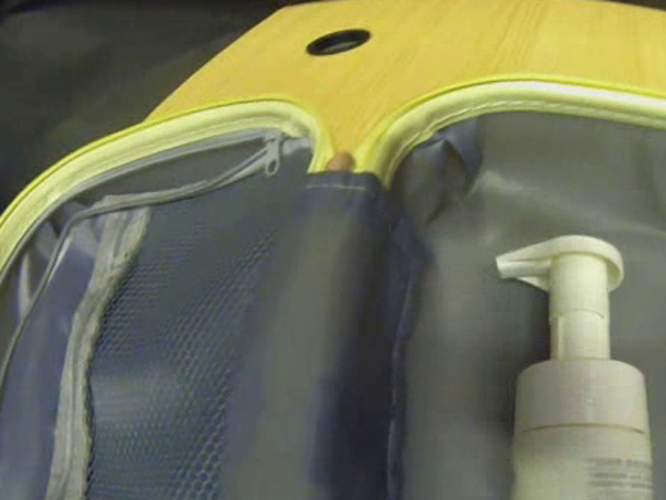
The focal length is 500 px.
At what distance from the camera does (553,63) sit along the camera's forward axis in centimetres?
31.8

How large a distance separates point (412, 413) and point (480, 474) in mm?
37

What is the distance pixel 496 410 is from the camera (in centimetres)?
16.5

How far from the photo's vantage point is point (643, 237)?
0.642 feet

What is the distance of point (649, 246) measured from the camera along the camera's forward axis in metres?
0.192

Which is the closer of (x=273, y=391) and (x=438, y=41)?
(x=273, y=391)

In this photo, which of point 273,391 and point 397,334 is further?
point 397,334

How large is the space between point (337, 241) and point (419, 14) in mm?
349

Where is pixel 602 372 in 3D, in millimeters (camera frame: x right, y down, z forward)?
(78, 41, 121)

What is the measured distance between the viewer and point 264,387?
13.4cm

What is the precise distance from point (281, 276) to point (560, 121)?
144mm

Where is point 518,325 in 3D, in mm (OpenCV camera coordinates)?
(76, 35, 184)

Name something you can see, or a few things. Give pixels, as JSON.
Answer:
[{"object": "pump bottle", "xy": [584, 487]}]

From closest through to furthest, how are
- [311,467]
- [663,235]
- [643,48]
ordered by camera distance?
[311,467]
[663,235]
[643,48]

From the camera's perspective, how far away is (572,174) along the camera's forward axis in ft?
0.704

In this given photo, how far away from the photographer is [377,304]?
0.167 meters

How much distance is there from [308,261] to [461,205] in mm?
103

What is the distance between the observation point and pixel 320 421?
0.128 meters
